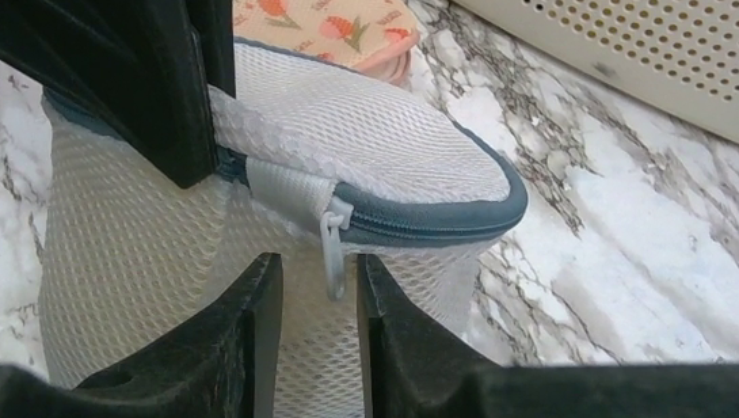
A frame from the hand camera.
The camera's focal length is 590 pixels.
| depth difference (pixel (674, 326) farther than pixel (402, 160)) (centimeters) | 15.7 |
| depth difference (pixel (23, 301) farther than pixel (514, 181)) (centimeters) | 7.1 |
| depth difference (pixel (637, 220) farther than pixel (316, 87)) (centimeters) | 15.2 |
| pixel (412, 155) range from camera (centimeters) | 20.1 |
| direct distance pixel (514, 181)–pixel (316, 87) (centimeters) | 8.8 |
